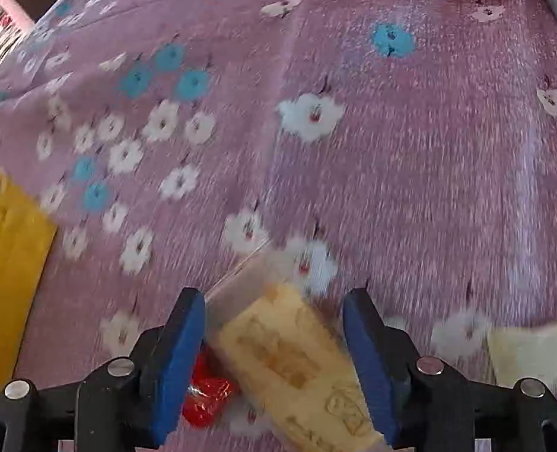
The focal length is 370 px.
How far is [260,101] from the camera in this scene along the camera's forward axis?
0.160 meters

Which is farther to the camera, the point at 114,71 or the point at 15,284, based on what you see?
the point at 114,71

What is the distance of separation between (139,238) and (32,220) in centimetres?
7.0

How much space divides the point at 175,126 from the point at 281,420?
5.70 inches

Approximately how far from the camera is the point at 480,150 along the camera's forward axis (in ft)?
0.408

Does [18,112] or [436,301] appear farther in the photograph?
[18,112]

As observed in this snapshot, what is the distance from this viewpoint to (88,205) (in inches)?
7.21

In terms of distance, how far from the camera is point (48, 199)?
7.82 inches

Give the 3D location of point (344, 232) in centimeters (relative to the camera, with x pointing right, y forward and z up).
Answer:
(2.4, 13.3, -0.3)

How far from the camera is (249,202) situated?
14.8cm

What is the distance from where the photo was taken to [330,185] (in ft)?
0.457

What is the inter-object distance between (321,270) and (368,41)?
11.2 centimetres

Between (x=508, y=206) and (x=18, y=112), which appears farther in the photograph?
(x=18, y=112)

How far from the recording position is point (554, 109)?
0.386 ft

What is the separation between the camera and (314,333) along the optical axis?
0.117m

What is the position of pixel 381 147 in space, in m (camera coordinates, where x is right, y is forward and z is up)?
(0.041, 0.138, 0.030)

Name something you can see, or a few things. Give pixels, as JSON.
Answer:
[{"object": "clear-wrapped biscuit pack", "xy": [297, 371]}]

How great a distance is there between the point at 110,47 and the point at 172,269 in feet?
0.639
